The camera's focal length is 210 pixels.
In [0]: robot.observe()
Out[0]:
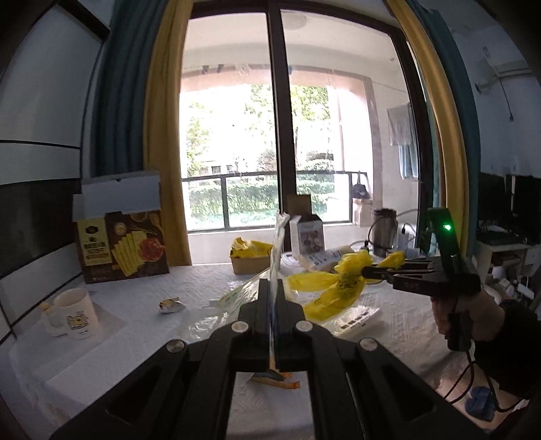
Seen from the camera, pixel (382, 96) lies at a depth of 1.71 meters.
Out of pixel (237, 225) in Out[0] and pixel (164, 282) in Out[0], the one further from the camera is pixel (237, 225) in Out[0].
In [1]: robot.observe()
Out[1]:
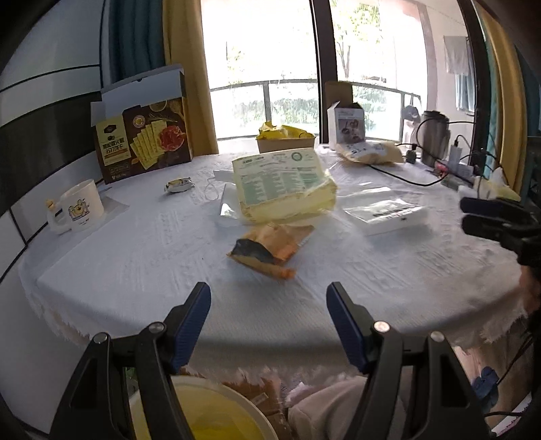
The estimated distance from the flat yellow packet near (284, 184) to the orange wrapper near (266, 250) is 0.10 meters.
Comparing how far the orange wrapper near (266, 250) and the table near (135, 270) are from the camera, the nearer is the orange wrapper.
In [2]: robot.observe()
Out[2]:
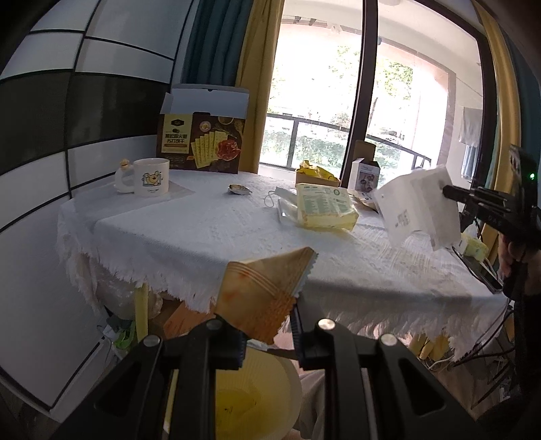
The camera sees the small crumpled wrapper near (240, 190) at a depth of 0.55 meters.
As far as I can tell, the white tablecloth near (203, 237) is 0.33 meters from the camera.
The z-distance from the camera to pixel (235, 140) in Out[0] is 1.76 meters.
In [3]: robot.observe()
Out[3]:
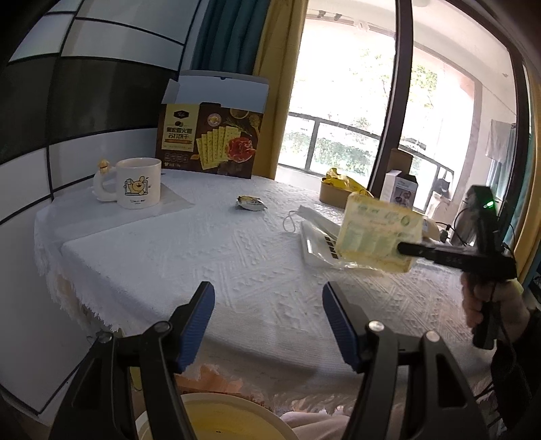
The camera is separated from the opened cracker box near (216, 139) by 0.58 meters.
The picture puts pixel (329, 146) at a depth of 2.09 meters.
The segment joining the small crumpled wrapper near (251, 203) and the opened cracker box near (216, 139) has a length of 0.29 meters.
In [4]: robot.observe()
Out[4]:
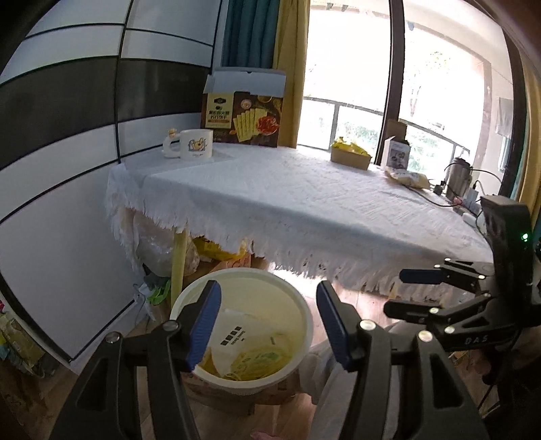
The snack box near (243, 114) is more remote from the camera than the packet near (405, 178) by 0.17 meters.
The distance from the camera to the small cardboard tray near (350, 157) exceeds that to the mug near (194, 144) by 0.17 meters.
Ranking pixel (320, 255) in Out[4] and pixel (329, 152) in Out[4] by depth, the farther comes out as pixel (329, 152) in Out[4].
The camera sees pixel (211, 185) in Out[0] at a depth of 2.12 meters.
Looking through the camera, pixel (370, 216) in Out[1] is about 0.26 meters away.
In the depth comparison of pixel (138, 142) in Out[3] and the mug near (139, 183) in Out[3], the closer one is the mug near (139, 183) in Out[3].
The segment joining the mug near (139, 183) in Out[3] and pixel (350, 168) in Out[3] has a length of 2.22 meters.
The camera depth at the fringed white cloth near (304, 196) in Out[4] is 0.39 meters.
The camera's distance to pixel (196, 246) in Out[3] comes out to 0.28 meters.
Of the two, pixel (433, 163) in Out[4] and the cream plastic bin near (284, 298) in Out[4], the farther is pixel (433, 163) in Out[4].
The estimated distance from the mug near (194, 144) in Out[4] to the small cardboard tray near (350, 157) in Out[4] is 0.53 meters.
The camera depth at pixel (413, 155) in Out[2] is 1.97 meters.
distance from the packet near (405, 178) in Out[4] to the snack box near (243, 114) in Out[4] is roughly 0.65 meters
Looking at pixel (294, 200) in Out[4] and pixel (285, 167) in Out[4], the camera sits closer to pixel (294, 200) in Out[4].
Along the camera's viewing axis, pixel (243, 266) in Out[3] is 0.27 meters out.
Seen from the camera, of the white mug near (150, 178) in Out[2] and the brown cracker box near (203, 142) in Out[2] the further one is the brown cracker box.
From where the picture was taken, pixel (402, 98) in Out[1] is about 1.57 meters away.
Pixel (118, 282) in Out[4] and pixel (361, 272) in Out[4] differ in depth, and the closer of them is pixel (361, 272) in Out[4].
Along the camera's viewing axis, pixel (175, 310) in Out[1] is 0.09 meters out.
